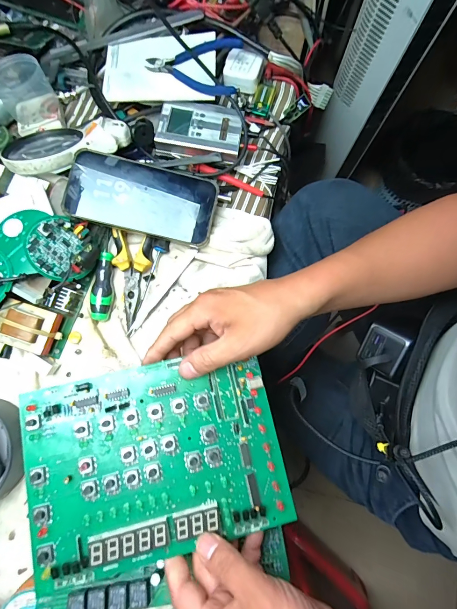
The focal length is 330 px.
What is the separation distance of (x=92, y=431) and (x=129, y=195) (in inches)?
9.66

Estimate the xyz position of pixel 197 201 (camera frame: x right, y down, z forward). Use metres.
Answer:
(-0.035, -0.117, 0.373)

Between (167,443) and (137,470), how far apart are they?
3.4 centimetres

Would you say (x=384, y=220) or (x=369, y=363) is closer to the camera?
(x=369, y=363)

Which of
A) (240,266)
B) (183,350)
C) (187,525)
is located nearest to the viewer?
(187,525)

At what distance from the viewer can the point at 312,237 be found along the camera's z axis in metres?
0.416

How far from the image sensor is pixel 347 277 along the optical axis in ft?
0.971

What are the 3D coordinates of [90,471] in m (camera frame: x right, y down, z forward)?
(-0.118, 0.144, 0.281)

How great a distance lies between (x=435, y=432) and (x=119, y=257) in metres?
0.380

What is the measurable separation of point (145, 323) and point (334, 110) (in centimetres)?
64.0

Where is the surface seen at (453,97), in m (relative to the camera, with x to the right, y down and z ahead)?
(0.799, -0.734, 1.158)

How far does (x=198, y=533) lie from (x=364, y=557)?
90.4cm

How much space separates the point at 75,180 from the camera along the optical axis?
35.6 cm

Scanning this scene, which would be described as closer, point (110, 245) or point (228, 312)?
point (228, 312)

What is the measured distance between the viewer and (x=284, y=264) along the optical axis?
1.426ft

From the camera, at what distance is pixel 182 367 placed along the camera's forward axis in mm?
299

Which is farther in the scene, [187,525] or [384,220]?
[384,220]

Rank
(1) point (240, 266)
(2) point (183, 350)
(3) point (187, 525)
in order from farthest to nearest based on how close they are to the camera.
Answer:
(1) point (240, 266) > (2) point (183, 350) > (3) point (187, 525)

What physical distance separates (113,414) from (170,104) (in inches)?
14.37

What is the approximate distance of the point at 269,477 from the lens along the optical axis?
0.962ft

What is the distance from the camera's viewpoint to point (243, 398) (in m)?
0.308

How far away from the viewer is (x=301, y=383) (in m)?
0.436

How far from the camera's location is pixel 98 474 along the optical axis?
0.281m
